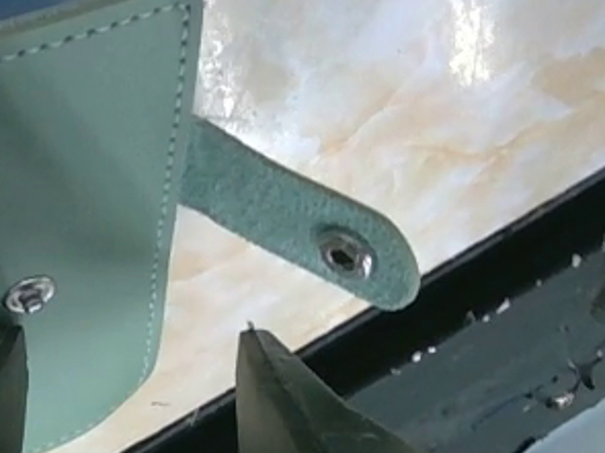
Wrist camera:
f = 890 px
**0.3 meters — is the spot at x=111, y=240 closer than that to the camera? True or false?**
True

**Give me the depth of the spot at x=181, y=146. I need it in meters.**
0.13 meters

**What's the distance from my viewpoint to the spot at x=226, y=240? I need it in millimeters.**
181 millimeters

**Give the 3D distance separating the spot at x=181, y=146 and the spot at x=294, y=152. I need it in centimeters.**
5 centimeters

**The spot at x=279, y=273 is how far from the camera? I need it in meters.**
0.20 meters

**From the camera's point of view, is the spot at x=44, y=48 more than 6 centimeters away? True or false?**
True

